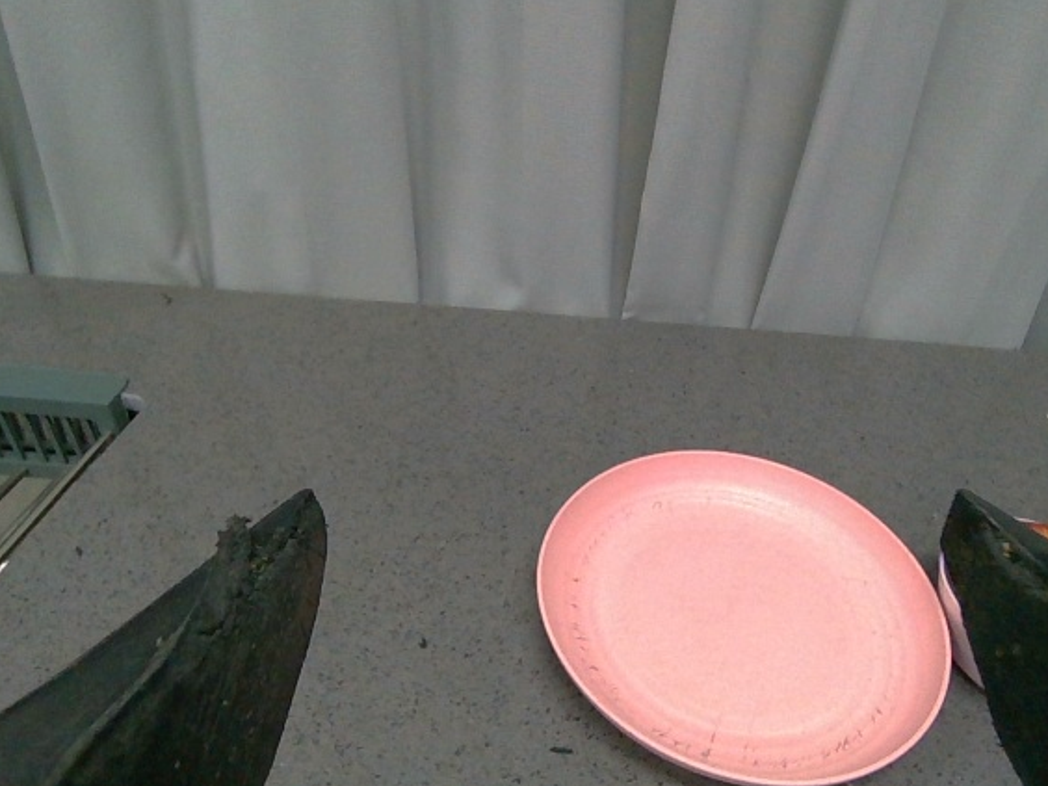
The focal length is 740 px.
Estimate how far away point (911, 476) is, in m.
0.551
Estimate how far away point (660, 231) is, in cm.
66.9
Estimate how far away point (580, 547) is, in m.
0.449
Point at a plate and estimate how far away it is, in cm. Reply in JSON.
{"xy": [734, 610], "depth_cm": 42.6}
